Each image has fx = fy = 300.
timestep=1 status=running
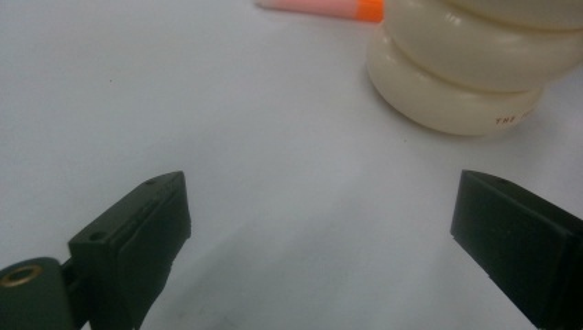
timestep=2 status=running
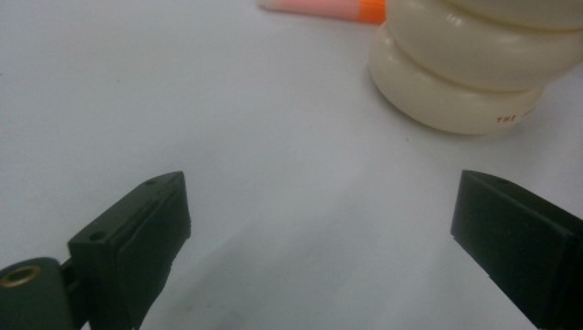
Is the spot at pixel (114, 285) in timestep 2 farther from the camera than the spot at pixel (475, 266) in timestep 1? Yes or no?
no
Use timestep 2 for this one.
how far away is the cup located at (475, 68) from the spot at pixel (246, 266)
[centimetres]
13.4 centimetres
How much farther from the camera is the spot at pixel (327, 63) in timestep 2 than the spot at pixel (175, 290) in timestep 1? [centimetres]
9.3 centimetres
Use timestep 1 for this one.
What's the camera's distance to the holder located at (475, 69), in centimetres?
13.3 centimetres
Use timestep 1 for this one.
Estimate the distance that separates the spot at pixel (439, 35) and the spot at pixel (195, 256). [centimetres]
14.2 centimetres
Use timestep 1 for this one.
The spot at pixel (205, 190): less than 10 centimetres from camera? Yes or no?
no
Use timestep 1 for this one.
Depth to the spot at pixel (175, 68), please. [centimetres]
18.6 centimetres
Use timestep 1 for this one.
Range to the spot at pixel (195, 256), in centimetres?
12.2 centimetres
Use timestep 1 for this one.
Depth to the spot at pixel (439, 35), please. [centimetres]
13.2 centimetres
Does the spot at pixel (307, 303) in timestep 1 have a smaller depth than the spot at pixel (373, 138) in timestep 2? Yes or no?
yes
